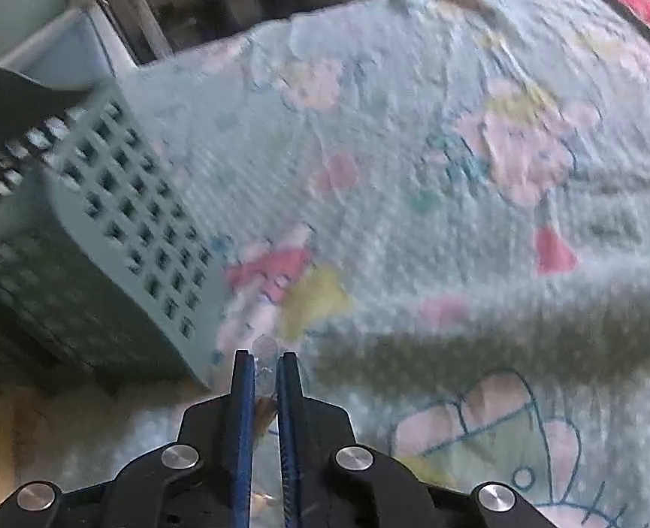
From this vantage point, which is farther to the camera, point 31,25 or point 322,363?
point 31,25

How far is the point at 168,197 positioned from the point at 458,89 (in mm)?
209

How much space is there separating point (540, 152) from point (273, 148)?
173 millimetres

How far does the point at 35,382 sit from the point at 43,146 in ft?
0.435

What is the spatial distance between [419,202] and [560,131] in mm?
100

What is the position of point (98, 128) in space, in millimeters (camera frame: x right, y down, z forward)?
(-81, -49, 147)

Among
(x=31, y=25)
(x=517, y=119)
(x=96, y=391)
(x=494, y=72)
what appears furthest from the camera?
(x=31, y=25)

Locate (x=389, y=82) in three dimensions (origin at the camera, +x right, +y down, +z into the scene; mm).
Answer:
(50, -133, 322)

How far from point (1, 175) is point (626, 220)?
1.014 ft

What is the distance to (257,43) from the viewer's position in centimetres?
47.2

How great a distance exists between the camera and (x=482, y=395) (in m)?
0.157

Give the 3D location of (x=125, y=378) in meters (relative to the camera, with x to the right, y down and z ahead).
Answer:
(-0.095, 0.057, 0.204)

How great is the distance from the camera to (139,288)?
0.158m

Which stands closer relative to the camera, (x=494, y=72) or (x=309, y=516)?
(x=309, y=516)

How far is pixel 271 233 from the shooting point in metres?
0.250

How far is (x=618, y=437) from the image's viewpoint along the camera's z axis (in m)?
0.129

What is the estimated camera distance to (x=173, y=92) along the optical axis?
45.4 centimetres

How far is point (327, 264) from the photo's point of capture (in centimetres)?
22.1

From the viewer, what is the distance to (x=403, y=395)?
16.7 centimetres

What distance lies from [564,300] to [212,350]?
0.500ft

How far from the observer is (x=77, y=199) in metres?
0.130

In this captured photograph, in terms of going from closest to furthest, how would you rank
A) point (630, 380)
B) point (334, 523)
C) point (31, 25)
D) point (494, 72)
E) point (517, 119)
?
1. point (334, 523)
2. point (630, 380)
3. point (517, 119)
4. point (494, 72)
5. point (31, 25)
